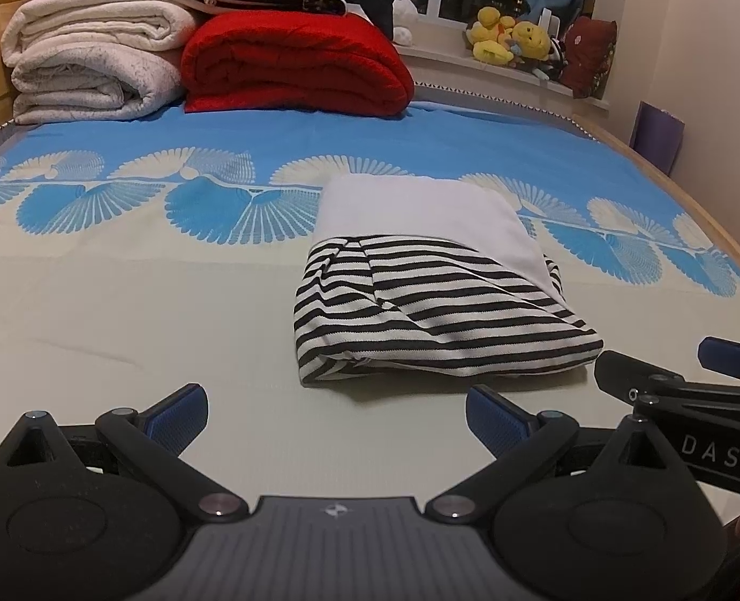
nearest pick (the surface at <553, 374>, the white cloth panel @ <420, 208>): surface at <553, 374>
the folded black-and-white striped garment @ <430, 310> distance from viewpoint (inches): 11.9
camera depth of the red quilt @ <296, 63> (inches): 30.0
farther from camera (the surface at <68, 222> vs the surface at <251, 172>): surface at <251, 172>
